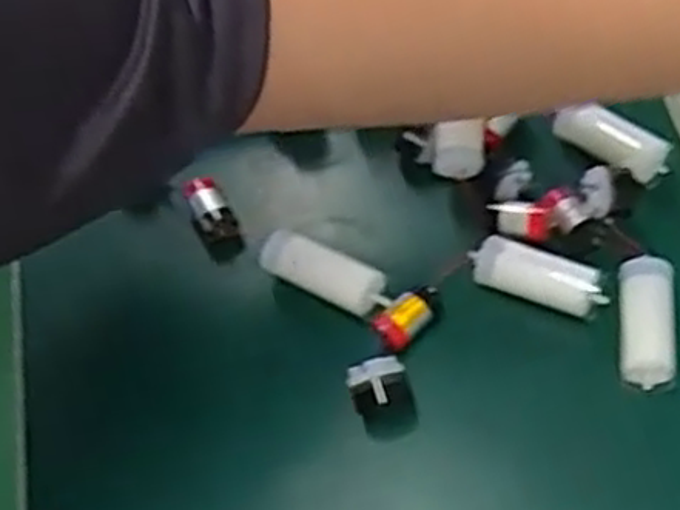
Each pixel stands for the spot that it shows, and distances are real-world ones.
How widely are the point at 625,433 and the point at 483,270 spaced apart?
87 mm

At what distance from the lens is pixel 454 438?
41.0 cm

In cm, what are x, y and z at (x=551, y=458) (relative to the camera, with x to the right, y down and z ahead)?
(8.2, 7.9, 39.1)

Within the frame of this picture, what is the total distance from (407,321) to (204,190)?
111 millimetres

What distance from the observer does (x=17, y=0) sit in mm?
276

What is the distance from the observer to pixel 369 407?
394mm

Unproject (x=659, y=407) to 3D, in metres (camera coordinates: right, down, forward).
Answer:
(0.124, 0.060, 0.386)

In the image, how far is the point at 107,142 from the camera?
294 mm

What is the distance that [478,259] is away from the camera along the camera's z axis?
416 millimetres

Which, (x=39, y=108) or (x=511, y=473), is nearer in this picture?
(x=39, y=108)

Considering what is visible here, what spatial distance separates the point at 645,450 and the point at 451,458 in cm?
7.7

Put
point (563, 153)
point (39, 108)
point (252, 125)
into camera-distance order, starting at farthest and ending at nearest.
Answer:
point (563, 153) > point (252, 125) > point (39, 108)

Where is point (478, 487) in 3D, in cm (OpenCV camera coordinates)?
(5.4, 9.1, 39.6)

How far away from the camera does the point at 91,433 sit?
0.431m

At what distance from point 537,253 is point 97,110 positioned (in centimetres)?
19.0

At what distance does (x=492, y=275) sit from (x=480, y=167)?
5.0 cm

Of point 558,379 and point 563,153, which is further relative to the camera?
point 563,153

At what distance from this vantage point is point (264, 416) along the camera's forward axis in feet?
1.420

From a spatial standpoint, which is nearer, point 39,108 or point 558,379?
point 39,108

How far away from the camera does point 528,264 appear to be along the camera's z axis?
410mm

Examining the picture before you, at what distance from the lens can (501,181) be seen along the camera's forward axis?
431 mm

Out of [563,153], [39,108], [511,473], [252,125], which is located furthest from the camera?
[563,153]
